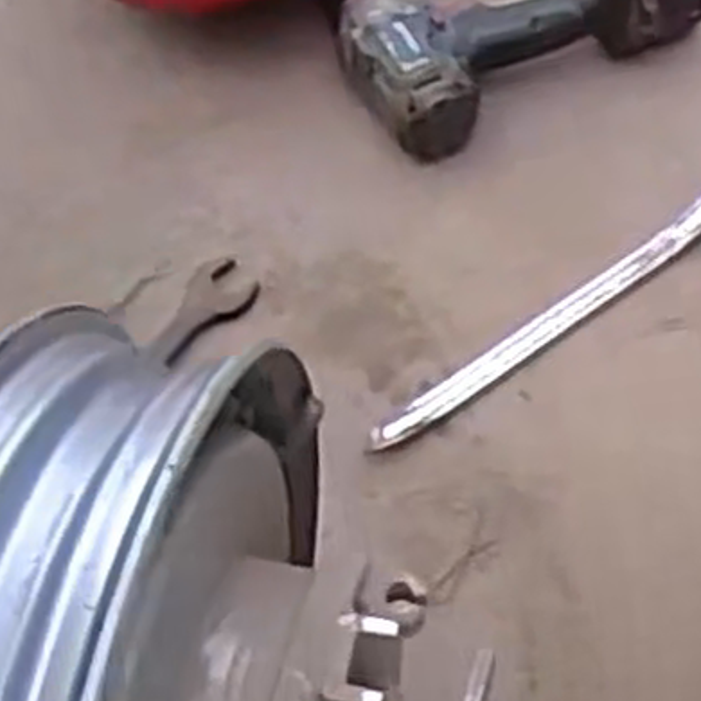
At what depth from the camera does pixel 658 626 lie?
69.3 cm

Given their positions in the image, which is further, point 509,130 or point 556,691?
point 509,130

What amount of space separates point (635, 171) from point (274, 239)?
0.785 ft

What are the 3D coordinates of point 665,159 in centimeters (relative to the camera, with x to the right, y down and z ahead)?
(20.8, -12.6, 85.7)

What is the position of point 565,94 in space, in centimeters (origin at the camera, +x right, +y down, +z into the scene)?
(14.7, -17.6, 89.8)

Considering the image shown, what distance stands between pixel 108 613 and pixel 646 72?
2.225 ft

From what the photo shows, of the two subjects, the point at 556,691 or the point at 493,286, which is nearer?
the point at 556,691

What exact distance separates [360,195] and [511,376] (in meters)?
0.169

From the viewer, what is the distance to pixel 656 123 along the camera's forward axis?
2.878 ft

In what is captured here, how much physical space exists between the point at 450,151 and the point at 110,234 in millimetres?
223

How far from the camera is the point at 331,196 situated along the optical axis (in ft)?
2.832

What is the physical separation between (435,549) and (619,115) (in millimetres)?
341

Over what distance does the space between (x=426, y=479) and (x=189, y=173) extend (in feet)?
0.903

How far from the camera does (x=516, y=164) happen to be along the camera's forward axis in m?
0.871

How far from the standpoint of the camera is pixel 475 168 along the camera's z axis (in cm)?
87.0

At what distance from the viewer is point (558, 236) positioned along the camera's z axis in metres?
0.846

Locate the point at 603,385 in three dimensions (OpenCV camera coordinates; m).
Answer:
(0.149, 0.021, 0.773)

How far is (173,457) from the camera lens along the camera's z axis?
0.353m

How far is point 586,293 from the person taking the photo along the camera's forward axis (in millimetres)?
800

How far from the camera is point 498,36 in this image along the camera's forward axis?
86.7 centimetres
